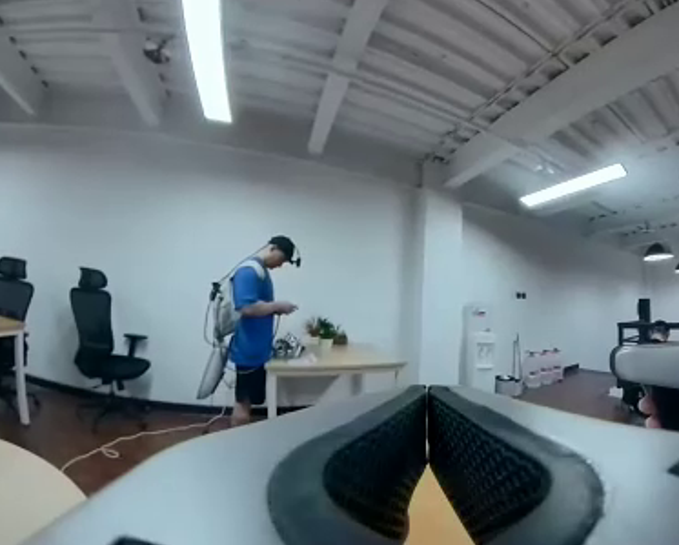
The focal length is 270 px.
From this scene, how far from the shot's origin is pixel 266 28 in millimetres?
1649

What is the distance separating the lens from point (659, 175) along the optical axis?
1.902m

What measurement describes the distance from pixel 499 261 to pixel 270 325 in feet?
10.267

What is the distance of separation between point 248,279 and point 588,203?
500.6cm

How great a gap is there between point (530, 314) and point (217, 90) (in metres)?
4.510

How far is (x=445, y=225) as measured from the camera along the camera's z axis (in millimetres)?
3016

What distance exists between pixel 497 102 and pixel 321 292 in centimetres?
251.6

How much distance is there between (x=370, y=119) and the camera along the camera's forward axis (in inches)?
101.93

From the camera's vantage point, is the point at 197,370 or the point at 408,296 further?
the point at 408,296

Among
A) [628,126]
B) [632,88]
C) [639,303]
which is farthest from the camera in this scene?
[639,303]

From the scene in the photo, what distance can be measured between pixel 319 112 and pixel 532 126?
1.797m

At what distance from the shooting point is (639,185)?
7.481ft

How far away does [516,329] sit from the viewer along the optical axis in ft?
11.098

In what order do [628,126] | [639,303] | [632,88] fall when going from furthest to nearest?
[639,303]
[628,126]
[632,88]

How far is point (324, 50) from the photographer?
1.802 meters

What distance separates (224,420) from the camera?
2.469 metres

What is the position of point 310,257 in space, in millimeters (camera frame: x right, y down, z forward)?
(-299, -147, 2887)

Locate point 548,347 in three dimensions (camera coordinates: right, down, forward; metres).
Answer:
(3.245, 1.292, 3.480)

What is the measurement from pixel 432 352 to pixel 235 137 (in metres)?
3.084

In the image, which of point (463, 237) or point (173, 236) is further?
point (463, 237)

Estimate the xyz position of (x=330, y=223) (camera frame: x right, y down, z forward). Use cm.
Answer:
(-10.6, -51.9, 295.3)

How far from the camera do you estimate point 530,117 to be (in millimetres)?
1684
